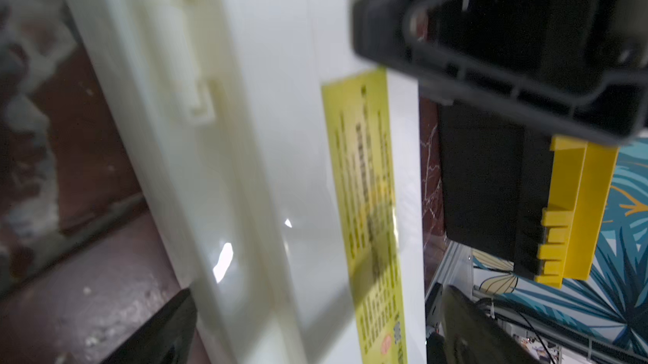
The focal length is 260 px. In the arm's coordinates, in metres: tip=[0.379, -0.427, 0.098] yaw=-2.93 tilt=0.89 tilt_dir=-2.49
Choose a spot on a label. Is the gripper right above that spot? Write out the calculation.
Label: at (355, 98)
Going straight down, the gripper lands at: (317, 297)
Error right in the image ≈ -0.003 m
Error up in the image ≈ 0.066 m
Image right, in the arm's axes = (cos(yaw), sin(yaw)) = (cos(-2.93), sin(-2.93)) = (-0.978, -0.210)
Image up, in the arm's axes = (-sin(yaw), cos(yaw)) = (0.210, -0.978)
Move = error right * image right + error up * image up = -0.003 * (-0.978, -0.210) + 0.066 * (0.210, -0.978) = (0.017, -0.064) m
New position = tip + move = (0.379, -0.427) + (0.017, -0.064) = (0.396, -0.491) m
Distance to move = sqrt(0.017^2 + (-0.064)^2) = 0.066 m
Lined up (within 0.02 m)? 0.066 >= 0.02, so no
